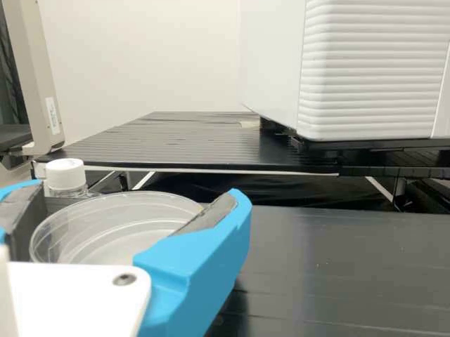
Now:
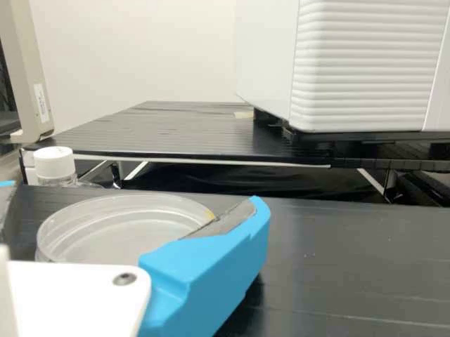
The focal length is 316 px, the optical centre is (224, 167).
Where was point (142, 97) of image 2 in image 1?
[149, 108]
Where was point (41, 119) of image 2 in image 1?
[52, 131]
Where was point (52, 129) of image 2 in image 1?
[63, 141]
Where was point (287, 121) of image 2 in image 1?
[294, 129]
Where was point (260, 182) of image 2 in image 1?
[267, 191]
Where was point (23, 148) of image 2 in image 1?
[35, 160]
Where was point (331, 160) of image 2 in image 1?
[339, 168]
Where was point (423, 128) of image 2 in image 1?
[432, 135]
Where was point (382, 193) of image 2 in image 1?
[391, 201]
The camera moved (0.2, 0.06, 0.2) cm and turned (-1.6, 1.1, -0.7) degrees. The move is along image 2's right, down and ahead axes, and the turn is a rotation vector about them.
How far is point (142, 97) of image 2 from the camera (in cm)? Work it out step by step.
Match in image 1: (149, 108)
Lens distortion: small
Without the rotation = (149, 108) rotated by (1.6, -1.1, 0.7) degrees = (143, 98)
Disparity in x = 143 − 142 = 1 px, too small to triangulate
Depth by eye ≈ 100.4 cm
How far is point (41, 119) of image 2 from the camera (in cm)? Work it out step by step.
Match in image 1: (52, 131)
Lens distortion: small
Without the rotation = (52, 131) rotated by (1.6, -1.1, 0.7) degrees = (44, 119)
Disparity in x = 44 − 41 = 3 px, too small to triangulate
Depth by eye ≈ 44.1 cm
